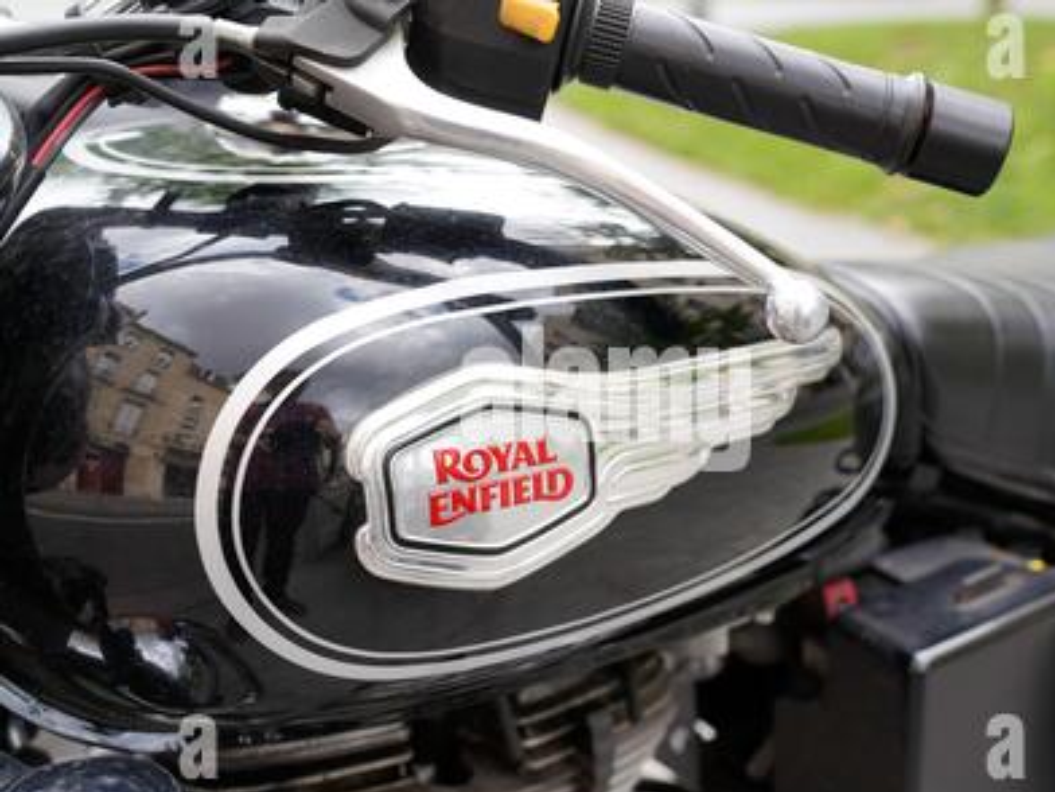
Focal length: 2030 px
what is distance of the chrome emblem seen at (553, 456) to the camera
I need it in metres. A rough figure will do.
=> 0.84
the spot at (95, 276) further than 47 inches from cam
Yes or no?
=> No
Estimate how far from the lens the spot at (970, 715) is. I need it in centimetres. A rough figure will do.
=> 101
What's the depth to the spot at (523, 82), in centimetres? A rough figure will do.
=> 82
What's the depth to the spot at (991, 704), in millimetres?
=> 1025
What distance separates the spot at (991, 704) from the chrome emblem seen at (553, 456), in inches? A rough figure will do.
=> 12
